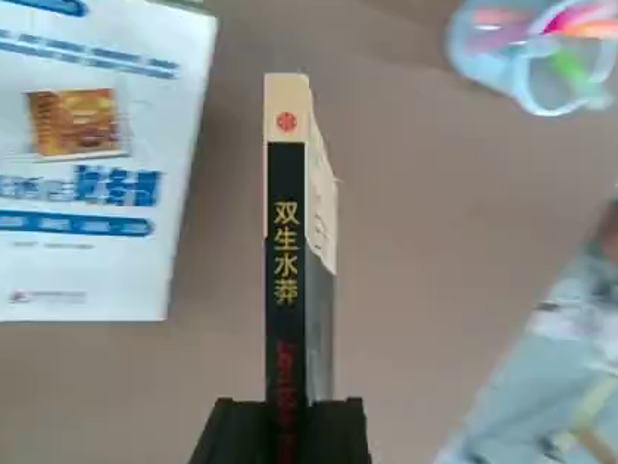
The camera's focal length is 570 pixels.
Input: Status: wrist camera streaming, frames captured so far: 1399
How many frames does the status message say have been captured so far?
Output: The status message says 1399 frames have been captured so far.
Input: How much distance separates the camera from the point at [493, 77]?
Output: Roughly 18.8 inches.
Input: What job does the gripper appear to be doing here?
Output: It seems to be picking up or holding a thin book by its end.
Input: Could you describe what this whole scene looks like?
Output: A dark gripper at the bottom of the view is around a slim book with a black and cream spine, above a plain brownish surface. A white and blue printed cover lies at the left, and a pale blue container with brightly coloured items sits at the upper right. Something pale blue and blurry fills the lower right corner.
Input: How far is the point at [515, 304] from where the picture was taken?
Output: Roughly 28.7 inches.
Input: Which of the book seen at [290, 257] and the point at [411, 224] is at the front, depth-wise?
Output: The book seen at [290, 257].
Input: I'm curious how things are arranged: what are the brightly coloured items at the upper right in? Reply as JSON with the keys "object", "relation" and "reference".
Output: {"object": "brightly coloured items", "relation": "in", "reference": "pale blue container"}
